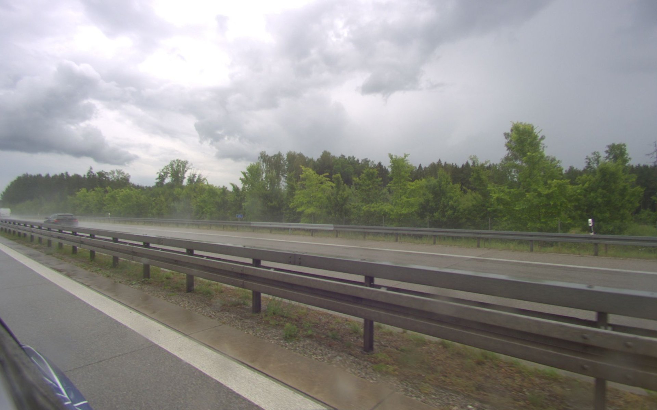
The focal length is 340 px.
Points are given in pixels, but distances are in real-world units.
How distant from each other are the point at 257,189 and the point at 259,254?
60.5 feet

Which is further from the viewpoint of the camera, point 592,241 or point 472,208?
point 472,208

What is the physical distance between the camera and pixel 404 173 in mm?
21651

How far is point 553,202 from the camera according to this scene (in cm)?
1503

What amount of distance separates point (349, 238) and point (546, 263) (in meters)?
10.8

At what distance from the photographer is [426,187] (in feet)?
66.6

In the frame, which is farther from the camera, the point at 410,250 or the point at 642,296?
the point at 410,250

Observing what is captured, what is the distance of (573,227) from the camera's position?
1525cm

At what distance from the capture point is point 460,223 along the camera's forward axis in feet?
63.0

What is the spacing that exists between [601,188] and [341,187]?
47.4 ft

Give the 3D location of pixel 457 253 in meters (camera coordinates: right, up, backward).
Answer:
(5.00, -1.81, -12.72)

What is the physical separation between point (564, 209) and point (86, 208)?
2831 inches

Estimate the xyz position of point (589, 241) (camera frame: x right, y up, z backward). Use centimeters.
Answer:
(954, -130, -1224)

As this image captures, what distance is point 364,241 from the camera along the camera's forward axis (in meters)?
18.2

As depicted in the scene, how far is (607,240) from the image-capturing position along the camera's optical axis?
11.9m

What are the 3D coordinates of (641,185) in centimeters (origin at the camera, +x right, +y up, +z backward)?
(1280, 72, -1376)

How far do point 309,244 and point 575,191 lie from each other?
12.3 m

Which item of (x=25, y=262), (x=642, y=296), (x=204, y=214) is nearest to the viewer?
(x=642, y=296)

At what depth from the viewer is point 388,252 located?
13423mm

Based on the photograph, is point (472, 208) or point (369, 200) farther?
point (369, 200)

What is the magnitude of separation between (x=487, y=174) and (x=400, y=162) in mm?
5271

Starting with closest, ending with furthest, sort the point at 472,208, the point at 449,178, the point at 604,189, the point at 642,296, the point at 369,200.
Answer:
1. the point at 642,296
2. the point at 604,189
3. the point at 472,208
4. the point at 449,178
5. the point at 369,200

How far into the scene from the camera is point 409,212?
19828mm
